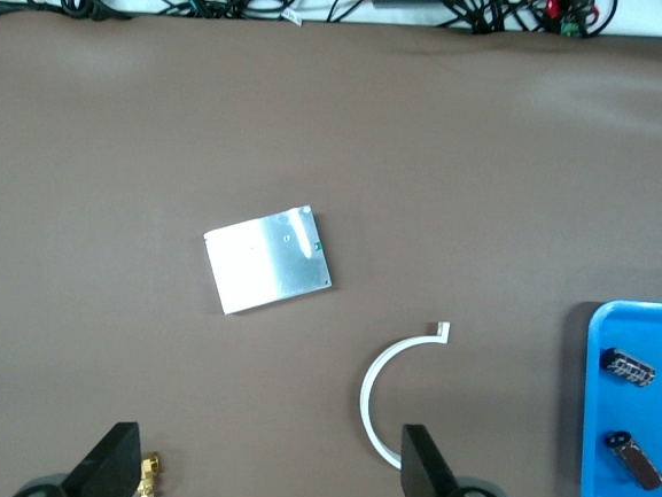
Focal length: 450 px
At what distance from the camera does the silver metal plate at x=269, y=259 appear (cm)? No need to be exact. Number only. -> 52
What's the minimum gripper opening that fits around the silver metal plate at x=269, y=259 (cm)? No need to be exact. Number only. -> 13
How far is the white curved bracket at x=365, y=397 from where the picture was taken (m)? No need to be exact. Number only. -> 0.52
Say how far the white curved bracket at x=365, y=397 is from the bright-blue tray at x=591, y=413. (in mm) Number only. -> 259
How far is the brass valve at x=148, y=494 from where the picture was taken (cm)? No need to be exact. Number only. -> 53
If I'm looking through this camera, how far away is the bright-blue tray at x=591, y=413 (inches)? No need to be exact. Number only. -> 20
